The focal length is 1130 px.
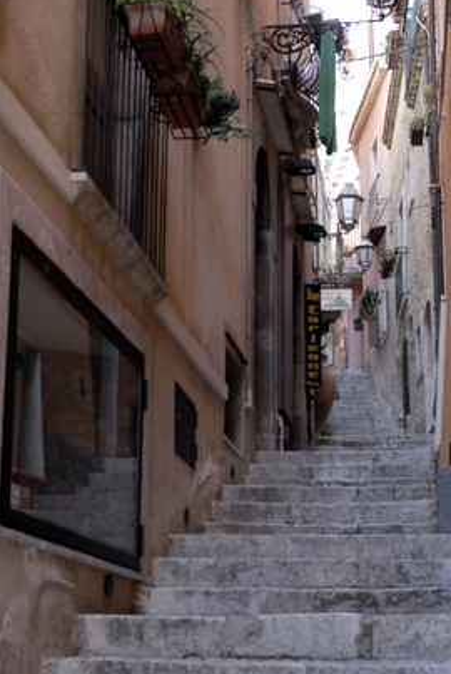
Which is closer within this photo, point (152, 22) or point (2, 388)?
point (2, 388)

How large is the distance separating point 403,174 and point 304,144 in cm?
693

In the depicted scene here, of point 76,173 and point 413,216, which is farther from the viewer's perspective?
point 413,216

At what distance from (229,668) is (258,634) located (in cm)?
44

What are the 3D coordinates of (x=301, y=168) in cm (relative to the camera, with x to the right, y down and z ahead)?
(90, -199, 1350)

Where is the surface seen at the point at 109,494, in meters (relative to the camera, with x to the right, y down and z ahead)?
(-0.55, 0.74, 5.31)

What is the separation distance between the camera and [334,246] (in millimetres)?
35261

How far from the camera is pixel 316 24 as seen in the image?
39.4 feet

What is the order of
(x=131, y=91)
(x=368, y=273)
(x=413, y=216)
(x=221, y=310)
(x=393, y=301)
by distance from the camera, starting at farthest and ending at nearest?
(x=368, y=273) > (x=393, y=301) > (x=413, y=216) > (x=221, y=310) > (x=131, y=91)

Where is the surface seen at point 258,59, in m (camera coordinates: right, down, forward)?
(0.32, -2.68, 11.15)

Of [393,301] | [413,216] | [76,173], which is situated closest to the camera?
[76,173]

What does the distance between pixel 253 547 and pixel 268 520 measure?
108cm

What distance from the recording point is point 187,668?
4135 millimetres

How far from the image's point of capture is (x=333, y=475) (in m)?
8.20

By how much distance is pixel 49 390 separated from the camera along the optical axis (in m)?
4.55

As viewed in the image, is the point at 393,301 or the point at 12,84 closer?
the point at 12,84

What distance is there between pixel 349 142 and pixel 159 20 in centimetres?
3034

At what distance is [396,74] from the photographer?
21.5 m

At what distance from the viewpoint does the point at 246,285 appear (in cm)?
992

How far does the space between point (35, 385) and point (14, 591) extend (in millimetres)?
814

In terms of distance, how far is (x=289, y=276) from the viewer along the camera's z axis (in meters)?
14.4

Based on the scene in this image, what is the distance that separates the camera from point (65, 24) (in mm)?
4935

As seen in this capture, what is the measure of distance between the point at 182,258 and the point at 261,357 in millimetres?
5062
